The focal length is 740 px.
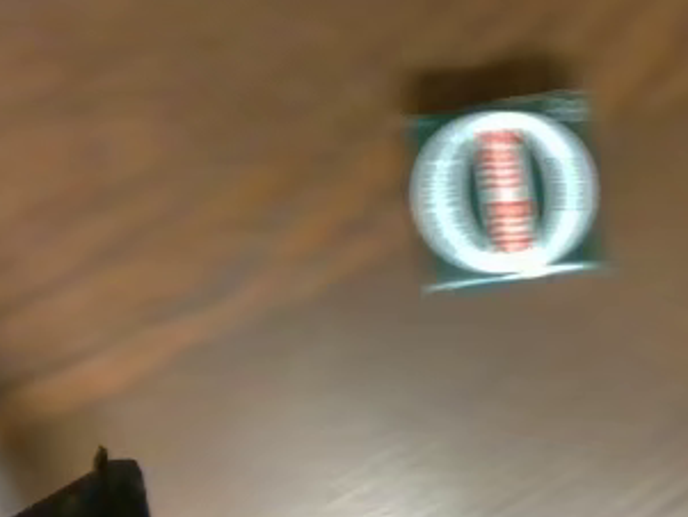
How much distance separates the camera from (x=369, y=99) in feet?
0.924

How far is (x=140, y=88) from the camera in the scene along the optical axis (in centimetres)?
29.3

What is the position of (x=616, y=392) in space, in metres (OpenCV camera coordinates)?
(0.108, 0.053, 0.281)

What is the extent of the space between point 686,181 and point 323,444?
0.175 metres

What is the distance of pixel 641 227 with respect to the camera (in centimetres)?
27.2

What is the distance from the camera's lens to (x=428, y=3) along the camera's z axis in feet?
0.902

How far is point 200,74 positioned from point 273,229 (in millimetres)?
64

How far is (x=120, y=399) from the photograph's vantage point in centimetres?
30.8

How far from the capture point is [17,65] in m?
0.298

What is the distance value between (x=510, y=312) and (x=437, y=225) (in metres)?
0.053

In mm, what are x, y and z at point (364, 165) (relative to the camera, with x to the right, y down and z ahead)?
(9, -35, 285)

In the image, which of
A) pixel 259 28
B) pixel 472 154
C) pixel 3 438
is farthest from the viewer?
pixel 3 438

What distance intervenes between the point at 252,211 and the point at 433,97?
0.081 meters

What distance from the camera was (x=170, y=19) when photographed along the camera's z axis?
0.946 feet

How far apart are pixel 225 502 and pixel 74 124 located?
0.157m

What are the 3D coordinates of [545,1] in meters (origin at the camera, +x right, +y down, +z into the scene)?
(0.076, -0.097, 0.269)

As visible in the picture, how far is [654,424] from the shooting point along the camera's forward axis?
0.280 metres

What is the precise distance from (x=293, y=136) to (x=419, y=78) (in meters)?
0.052

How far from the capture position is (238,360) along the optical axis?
29.9cm

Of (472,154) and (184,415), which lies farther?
(184,415)

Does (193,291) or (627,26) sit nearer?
(627,26)

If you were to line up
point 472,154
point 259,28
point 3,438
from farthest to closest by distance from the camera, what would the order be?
point 3,438
point 259,28
point 472,154
